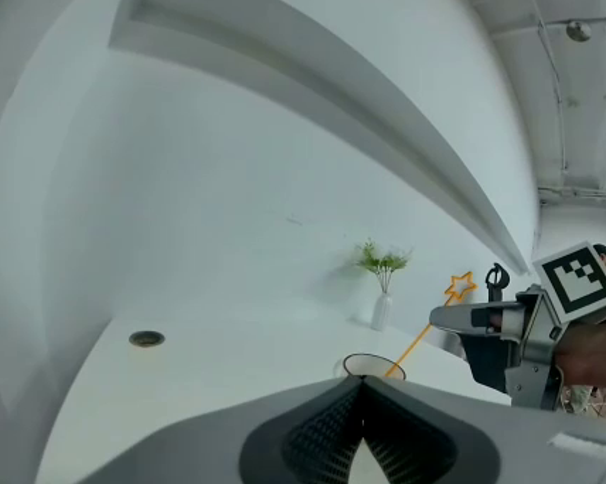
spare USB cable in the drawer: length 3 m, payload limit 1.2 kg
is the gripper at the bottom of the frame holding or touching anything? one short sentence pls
It doesn't appear to be holding anything.
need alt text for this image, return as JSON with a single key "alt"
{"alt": "Wrist camera view of a white table with a small plant in a white vase, a cup, and an orange star-tipped wand near a second gripper"}
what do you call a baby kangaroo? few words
A joey
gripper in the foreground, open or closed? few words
Looks mostly closed
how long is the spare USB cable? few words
3 m
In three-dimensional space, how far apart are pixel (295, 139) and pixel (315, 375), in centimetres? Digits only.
57.0
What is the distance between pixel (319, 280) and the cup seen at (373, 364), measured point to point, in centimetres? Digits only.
40.2
